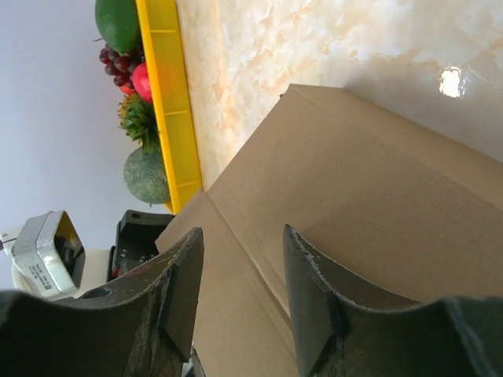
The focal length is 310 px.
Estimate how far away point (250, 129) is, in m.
0.358
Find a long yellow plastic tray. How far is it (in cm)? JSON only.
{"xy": [158, 15], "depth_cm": 46.1}
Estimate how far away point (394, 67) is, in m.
0.180
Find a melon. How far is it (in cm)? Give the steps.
Pixel: (145, 180)
Edges: (138, 148), (150, 203)
Size in the image = √((150 − 138)² + (203 − 148)²) = 56 px
Real size ≈ 10.3 cm
Distance = focal length × real size ÷ size in the image = 310 × 10.3 ÷ 56 = 57.0 cm
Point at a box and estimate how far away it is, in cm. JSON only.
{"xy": [398, 202], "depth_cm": 12.6}
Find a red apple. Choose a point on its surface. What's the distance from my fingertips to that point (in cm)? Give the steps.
Where the fingertips would meet: pixel (243, 232), depth ≈ 14.9 cm
Red apple: pixel (140, 75), depth ≈ 49.3 cm
Ahead = object depth − fingertip depth = 49.3 − 14.9 = 34.4 cm
Right of the fingertips ≈ -17.5 cm
Down from the fingertips ≈ -20.7 cm
Distance = √(ahead² + right² + down²) = √(34.4² + (-17.5)² + (-20.7)²) = 43.8 cm
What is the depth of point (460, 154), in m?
0.144
